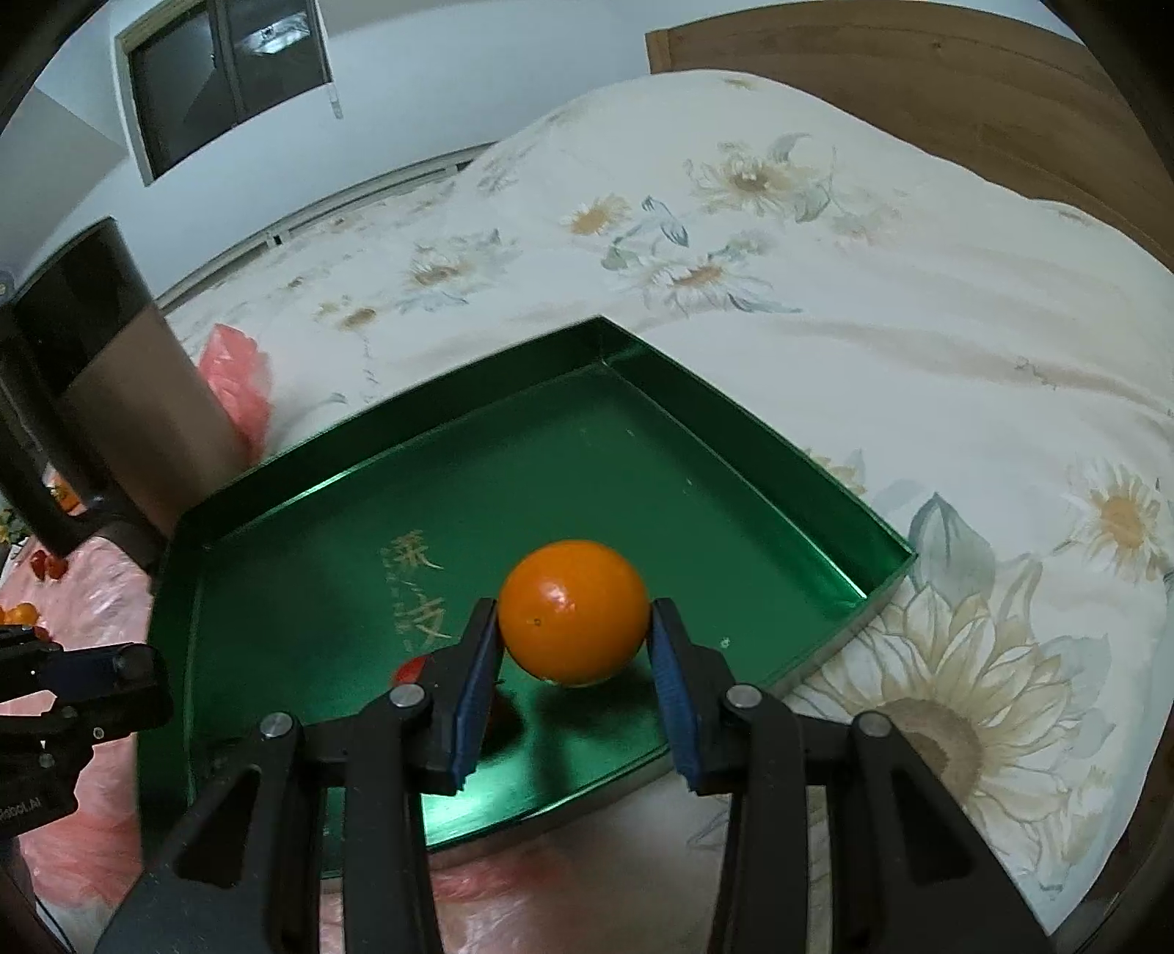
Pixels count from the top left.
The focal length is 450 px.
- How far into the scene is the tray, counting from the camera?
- 19.8 centimeters
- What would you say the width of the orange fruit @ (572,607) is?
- 3.8 centimeters
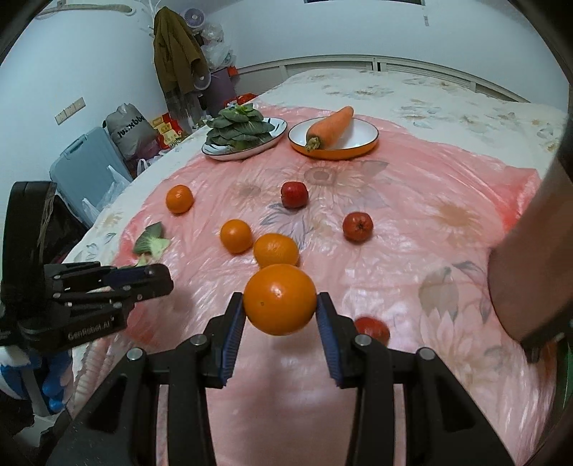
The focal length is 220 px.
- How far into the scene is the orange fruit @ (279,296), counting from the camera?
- 10.1 centimeters
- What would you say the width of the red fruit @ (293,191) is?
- 3.3 centimeters
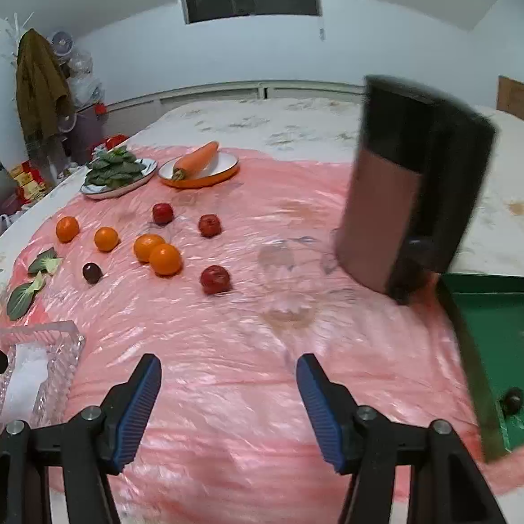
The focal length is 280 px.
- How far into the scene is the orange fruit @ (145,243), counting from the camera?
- 35.0 centimeters
